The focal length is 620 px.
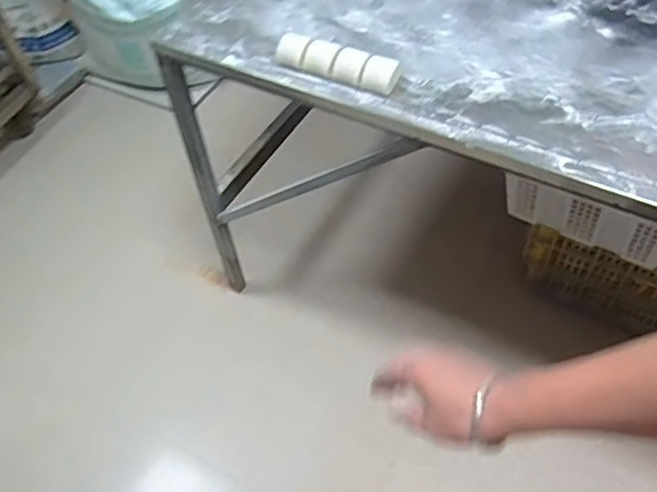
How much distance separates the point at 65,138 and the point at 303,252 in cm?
105.9

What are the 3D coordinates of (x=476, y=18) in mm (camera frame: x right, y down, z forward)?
(240, -370, 1007)

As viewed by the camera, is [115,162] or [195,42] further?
[115,162]

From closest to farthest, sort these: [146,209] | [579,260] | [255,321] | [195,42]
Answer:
[195,42] → [579,260] → [255,321] → [146,209]

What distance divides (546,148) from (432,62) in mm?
237

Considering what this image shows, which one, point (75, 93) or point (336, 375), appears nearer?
point (336, 375)

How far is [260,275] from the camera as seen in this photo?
1591 mm

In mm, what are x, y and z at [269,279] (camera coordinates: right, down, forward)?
(-152, 87, 1598)

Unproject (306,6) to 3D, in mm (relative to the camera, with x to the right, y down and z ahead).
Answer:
(-37, -409, 1059)

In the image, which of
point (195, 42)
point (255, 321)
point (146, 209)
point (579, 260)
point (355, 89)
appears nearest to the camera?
point (355, 89)

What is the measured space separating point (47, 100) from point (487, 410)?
6.465 ft

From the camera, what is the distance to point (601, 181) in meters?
0.778

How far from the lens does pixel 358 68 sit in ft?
2.982

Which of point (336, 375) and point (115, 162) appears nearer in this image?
point (336, 375)

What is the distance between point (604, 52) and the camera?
93.3 centimetres

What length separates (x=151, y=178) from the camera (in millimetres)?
2315

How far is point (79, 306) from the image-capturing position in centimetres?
222.8

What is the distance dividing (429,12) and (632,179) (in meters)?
0.443

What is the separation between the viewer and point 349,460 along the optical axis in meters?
1.284

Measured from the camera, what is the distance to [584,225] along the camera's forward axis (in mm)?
1202

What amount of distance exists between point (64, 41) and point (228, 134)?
800mm

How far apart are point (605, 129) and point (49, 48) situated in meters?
1.865

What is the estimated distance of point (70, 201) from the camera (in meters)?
2.185
